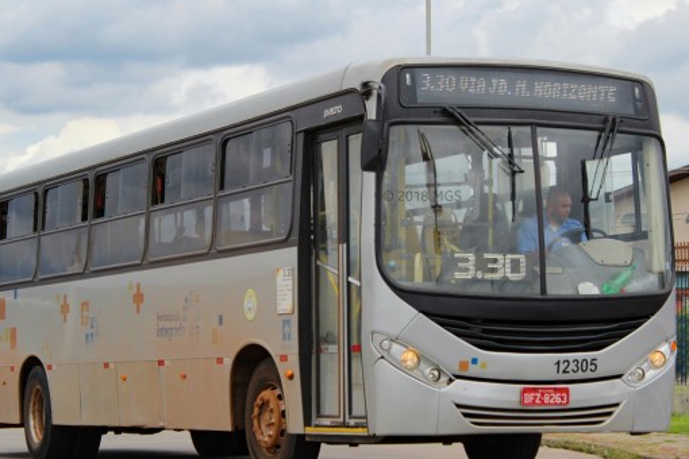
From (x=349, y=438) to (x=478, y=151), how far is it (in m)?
2.53

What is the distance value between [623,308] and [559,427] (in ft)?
3.75

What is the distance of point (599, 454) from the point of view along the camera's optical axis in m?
20.8

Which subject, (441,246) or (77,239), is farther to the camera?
(77,239)

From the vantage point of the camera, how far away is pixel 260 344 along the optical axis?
51.5 ft

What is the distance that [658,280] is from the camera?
14.6 metres

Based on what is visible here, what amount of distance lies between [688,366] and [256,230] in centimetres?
1094

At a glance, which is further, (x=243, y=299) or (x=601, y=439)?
(x=601, y=439)

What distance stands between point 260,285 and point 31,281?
678 centimetres

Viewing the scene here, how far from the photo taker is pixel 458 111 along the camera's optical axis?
1423cm

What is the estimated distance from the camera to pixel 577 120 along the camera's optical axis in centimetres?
1462

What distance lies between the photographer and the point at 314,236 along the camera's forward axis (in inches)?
593

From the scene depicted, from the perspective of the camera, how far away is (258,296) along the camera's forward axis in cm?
1577

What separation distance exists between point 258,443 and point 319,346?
4.46 ft

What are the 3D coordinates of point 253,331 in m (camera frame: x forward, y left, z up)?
(15.88, 0.82, -0.91)

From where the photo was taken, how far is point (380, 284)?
13.9 meters

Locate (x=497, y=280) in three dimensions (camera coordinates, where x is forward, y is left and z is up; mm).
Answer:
(13960, -1206, -399)

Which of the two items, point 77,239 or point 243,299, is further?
point 77,239

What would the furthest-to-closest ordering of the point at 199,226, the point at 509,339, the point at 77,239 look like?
the point at 77,239 → the point at 199,226 → the point at 509,339

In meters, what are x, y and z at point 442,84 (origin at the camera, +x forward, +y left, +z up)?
(14.34, -0.79, 1.17)

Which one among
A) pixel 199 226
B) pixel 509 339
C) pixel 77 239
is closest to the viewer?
pixel 509 339

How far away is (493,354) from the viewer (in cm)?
1385

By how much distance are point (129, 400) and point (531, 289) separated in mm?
6383
